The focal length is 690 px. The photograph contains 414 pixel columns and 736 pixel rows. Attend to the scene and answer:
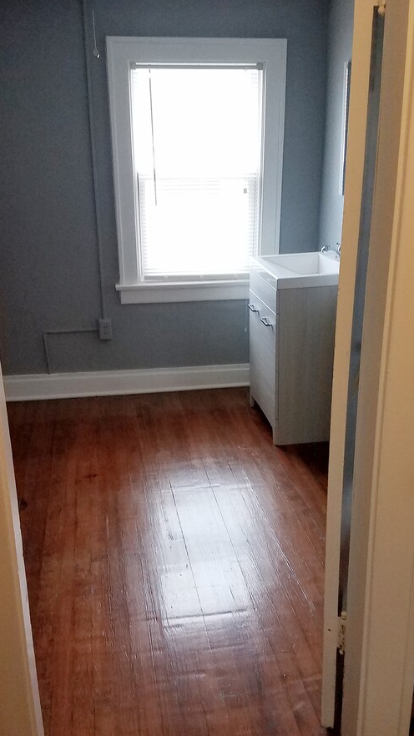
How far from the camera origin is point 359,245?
4.70 feet

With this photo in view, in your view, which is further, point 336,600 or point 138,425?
point 138,425

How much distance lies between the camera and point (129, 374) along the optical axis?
446 centimetres

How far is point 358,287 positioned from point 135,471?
216 centimetres

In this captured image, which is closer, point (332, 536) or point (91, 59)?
point (332, 536)

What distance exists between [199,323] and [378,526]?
3114mm

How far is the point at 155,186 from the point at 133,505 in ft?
6.64

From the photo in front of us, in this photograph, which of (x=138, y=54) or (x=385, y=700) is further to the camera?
(x=138, y=54)

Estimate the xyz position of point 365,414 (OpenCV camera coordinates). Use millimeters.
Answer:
(330, 97, 1428)

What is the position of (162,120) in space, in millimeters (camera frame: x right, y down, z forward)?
(-255, -1418, 4065)

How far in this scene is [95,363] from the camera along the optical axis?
14.5 ft

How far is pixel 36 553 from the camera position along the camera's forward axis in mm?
2670

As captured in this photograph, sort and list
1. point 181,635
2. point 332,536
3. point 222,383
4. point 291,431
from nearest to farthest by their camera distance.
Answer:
point 332,536 → point 181,635 → point 291,431 → point 222,383

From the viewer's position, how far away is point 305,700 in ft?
6.16

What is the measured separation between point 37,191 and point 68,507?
1.98 meters

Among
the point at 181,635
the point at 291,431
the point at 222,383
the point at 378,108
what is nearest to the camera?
the point at 378,108

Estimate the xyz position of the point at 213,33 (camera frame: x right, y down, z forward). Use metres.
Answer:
(0.04, -1.87, 3.99)

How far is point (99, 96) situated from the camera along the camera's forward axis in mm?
4003

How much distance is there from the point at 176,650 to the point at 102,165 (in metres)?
2.92

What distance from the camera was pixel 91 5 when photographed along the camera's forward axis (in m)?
3.85

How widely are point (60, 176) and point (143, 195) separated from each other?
486 millimetres

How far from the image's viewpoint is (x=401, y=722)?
1547 mm

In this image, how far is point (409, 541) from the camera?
1.43 m
